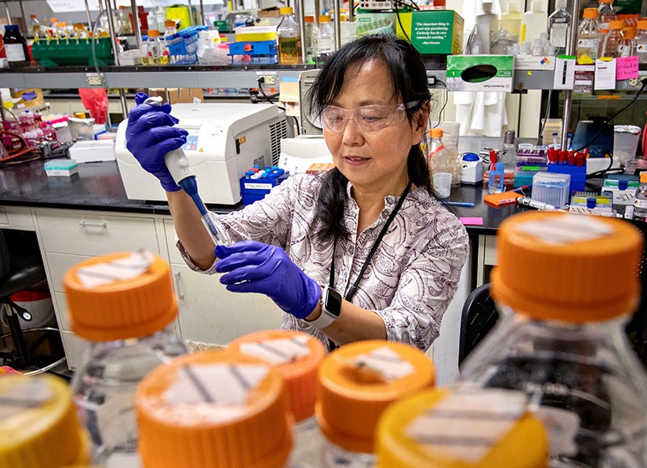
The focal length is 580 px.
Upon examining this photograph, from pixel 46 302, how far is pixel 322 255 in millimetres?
2492

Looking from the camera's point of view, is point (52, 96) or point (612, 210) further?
point (52, 96)

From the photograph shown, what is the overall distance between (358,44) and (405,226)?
18.8 inches

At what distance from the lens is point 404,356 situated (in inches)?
19.6

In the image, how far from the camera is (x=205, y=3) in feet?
21.8

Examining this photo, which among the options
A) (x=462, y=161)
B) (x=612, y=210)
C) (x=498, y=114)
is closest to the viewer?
(x=612, y=210)

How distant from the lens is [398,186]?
5.19 ft

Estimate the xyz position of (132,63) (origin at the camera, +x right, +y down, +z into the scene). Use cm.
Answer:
(-111, -99, 334)

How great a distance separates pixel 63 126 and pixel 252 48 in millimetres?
1575

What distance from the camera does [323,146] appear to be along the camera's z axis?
2.68 m

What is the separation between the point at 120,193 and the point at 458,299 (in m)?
1.71

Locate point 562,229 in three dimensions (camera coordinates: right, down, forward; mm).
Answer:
(164, -3, 398)

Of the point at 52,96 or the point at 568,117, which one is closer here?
the point at 568,117

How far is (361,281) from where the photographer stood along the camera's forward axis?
151 cm

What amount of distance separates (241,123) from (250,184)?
0.28 meters

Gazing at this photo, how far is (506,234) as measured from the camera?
396 millimetres

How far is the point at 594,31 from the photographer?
255 centimetres

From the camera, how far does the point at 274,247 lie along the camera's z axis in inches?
46.9

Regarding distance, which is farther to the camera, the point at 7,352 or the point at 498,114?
the point at 498,114

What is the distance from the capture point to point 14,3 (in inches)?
274

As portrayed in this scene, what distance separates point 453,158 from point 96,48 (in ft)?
7.00

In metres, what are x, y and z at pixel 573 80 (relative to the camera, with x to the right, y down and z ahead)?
(1.01, -0.62, 2.33)

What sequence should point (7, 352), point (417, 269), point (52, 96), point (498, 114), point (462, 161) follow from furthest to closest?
point (52, 96), point (498, 114), point (7, 352), point (462, 161), point (417, 269)
